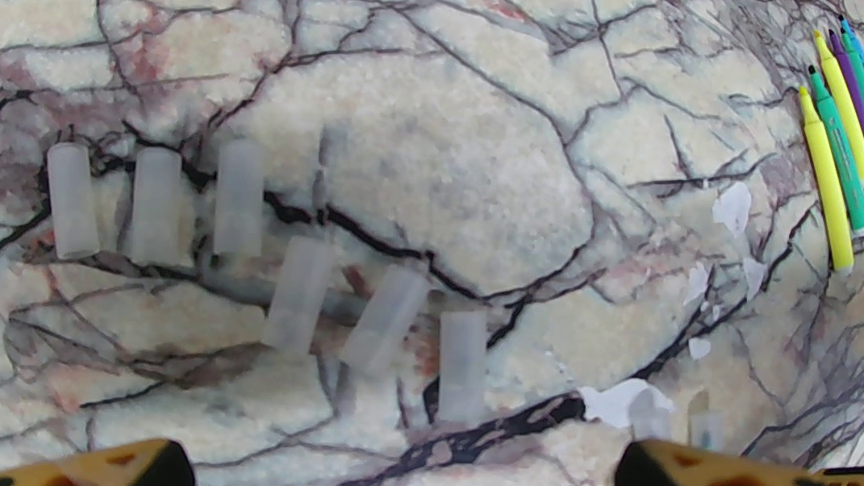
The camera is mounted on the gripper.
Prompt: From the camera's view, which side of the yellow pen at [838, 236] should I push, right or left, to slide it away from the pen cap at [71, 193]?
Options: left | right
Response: left

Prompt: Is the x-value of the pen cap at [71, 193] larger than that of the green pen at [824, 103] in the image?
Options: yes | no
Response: no

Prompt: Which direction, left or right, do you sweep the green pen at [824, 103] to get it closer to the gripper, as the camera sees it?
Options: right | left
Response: left

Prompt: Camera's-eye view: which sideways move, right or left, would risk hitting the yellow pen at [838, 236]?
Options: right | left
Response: right

